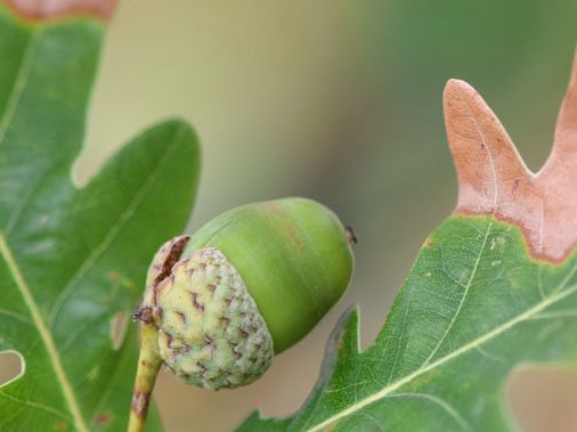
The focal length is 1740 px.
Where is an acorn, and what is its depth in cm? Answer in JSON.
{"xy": [246, 290], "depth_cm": 17.7}
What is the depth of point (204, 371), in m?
0.18
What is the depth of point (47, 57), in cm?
20.1
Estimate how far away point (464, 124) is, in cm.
17.7
